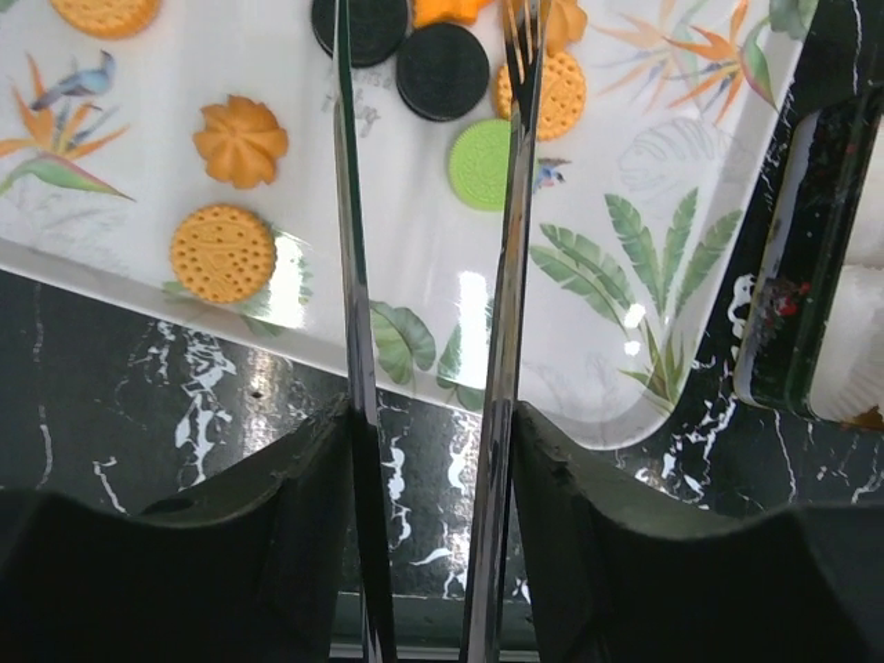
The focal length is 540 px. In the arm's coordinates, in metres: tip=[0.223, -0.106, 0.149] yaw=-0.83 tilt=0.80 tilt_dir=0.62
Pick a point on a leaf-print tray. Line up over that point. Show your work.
Leaf-print tray: pixel (645, 187)
Where the gripper would land: (409, 354)
Offset right in the image ≈ 0.128 m
Offset up in the image ≈ 0.091 m
Image right, in the arm's axes = (cos(yaw), sin(yaw)) = (cos(-0.83), sin(-0.83)) = (0.675, -0.738)
Image up, in the arm's axes = (-sin(yaw), cos(yaw)) = (0.738, 0.675)
Move = offset right × image right + offset up × image up = 0.128 × (0.675, -0.738) + 0.091 × (0.738, 0.675) = (0.154, -0.033) m
Goal = tip + move = (0.223, -0.106) + (0.154, -0.033) = (0.377, -0.139) m
Distance to move = √(0.154² + (-0.033)²) = 0.157 m
Lined up already (within 0.02 m)? 0.157 ≥ 0.02, so no
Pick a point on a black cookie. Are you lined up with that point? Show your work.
Black cookie: pixel (444, 69)
Where the gripper would land: (409, 354)
Offset right in the image ≈ 0.014 m
Offset up in the image ≈ 0.140 m
Image right, in the arm's axes = (cos(yaw), sin(yaw)) = (cos(-0.83), sin(-0.83)) = (0.675, -0.738)
Image up, in the arm's axes = (-sin(yaw), cos(yaw)) = (0.738, 0.675)
Move = offset right × image right + offset up × image up = 0.014 × (0.675, -0.738) + 0.140 × (0.738, 0.675) = (0.113, 0.084) m
Goal = tip + move = (0.223, -0.106) + (0.113, 0.084) = (0.336, -0.022) m
Distance to move = √(0.113² + 0.084²) = 0.141 m
Lined up (within 0.02 m)? 0.141 ≥ 0.02, so no
